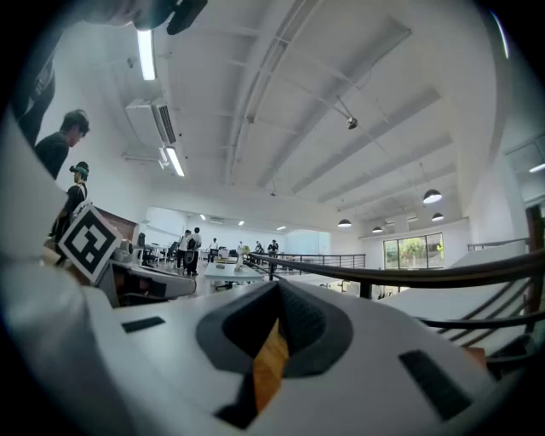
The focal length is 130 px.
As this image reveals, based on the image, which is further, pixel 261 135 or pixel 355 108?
pixel 261 135

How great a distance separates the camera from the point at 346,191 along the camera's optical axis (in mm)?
4115

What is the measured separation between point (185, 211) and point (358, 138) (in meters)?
5.37

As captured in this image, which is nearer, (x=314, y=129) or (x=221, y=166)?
(x=314, y=129)

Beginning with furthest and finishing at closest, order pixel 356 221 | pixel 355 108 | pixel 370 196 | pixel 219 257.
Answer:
pixel 356 221
pixel 370 196
pixel 219 257
pixel 355 108

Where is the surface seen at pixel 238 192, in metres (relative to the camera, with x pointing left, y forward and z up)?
(1.334, 4.292, 0.823)

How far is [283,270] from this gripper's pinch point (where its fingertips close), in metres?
5.08

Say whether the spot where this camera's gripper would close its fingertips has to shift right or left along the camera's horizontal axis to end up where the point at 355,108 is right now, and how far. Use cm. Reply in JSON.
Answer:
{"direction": "right", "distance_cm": 148.8}

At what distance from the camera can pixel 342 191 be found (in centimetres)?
422.5

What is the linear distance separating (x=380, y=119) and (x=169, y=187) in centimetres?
608.5

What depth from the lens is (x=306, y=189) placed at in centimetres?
454.1

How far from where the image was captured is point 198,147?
8.872 ft

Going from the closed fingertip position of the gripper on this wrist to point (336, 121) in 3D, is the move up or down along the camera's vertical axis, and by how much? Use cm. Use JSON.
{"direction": "up", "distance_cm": 201.6}

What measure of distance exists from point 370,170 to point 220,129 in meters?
4.19

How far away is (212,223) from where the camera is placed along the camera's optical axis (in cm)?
476.2

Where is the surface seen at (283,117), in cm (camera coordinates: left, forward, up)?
(-12.9, 214.2, 195.3)

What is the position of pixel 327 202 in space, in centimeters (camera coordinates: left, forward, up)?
(-202.0, 496.4, 58.1)

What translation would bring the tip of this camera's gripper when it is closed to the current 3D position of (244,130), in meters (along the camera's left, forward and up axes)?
(0.635, 2.105, 1.748)

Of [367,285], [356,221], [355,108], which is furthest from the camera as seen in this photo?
[356,221]

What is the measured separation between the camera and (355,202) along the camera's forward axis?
4.66m

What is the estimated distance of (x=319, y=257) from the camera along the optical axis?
5.24m

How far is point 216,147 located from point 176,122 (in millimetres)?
1100

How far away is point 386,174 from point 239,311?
15.350ft

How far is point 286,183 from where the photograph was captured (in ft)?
14.18

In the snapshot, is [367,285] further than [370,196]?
No

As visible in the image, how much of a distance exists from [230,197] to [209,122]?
2.46 m

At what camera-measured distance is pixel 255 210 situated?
174.03 inches
